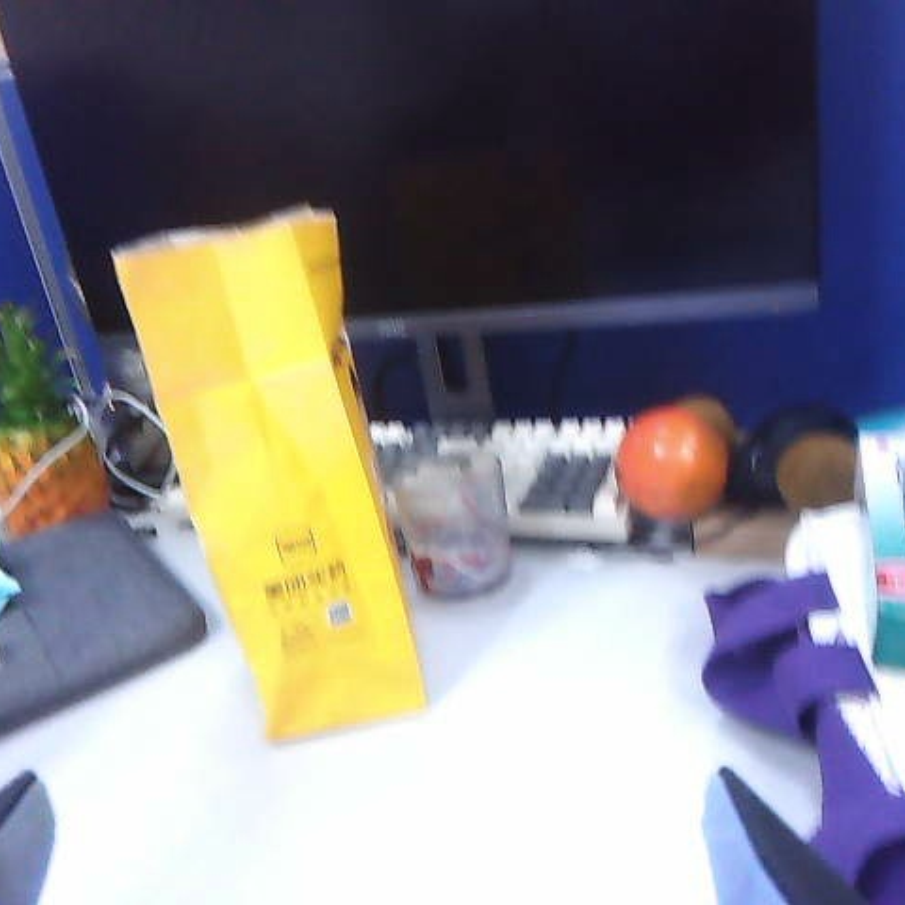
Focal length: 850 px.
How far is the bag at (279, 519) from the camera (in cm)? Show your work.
Real size ~ 28.3 cm
Endpoints: (222, 229), (321, 733)
Size in pixels = sqrt((321 - 222)**2 + (733 - 229)**2) = 514 px
Depth = focal length * real size / size in pixels = 850 * 28.3 / 514 = 46.8 cm
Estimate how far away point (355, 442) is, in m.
0.448
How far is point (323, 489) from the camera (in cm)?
44.8
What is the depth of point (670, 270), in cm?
57.8
